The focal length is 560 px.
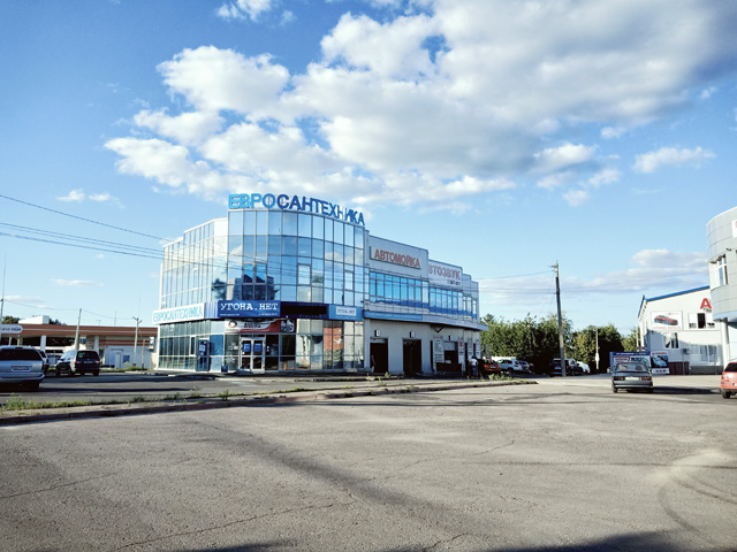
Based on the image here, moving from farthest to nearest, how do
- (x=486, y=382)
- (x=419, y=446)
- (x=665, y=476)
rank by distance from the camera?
1. (x=486, y=382)
2. (x=419, y=446)
3. (x=665, y=476)

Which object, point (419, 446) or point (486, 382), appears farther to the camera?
point (486, 382)

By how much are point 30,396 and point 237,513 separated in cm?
1754

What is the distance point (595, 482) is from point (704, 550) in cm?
262

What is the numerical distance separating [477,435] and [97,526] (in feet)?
26.7

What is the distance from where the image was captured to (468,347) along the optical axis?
61.2 metres

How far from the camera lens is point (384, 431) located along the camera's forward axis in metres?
12.3

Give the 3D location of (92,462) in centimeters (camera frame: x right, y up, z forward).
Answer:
(-421, -286, 855)

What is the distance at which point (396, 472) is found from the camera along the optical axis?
26.8ft

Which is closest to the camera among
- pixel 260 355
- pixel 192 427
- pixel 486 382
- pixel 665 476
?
pixel 665 476

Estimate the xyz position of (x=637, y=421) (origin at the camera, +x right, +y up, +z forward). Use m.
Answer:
(7.05, -3.82, 14.68)

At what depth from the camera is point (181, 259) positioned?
4944 cm

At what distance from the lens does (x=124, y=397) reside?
20141mm

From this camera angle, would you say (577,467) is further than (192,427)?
No

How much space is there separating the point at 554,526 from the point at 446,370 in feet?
161

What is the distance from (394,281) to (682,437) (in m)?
40.5

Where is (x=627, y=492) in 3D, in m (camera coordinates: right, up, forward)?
(3.28, -2.76, 7.10)

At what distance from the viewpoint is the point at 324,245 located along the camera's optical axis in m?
45.1

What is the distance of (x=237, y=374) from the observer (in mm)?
40125

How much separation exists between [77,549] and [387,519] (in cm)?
291

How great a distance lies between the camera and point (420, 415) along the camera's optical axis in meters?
15.7

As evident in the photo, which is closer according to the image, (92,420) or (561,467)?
(561,467)

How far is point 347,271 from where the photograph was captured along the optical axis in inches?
1836
